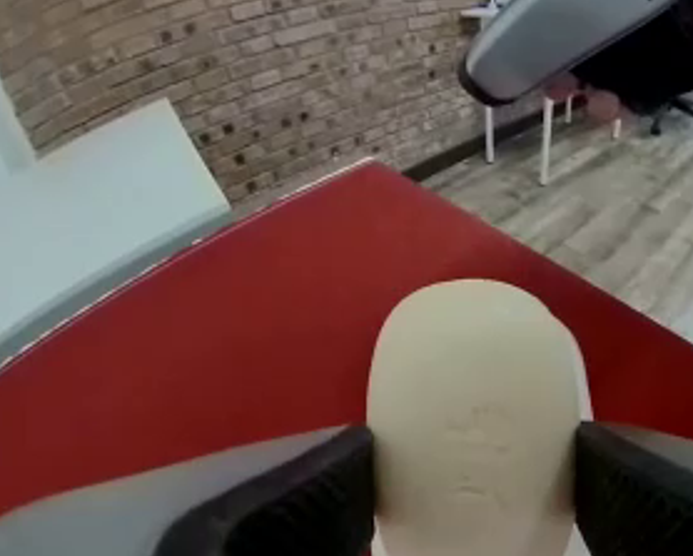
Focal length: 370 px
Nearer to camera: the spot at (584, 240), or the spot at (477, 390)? The spot at (477, 390)
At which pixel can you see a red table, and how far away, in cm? (198, 357), 28.0 cm
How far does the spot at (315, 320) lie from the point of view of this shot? 27.5 cm
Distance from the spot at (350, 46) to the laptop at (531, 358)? This photo doesn't show any laptop.
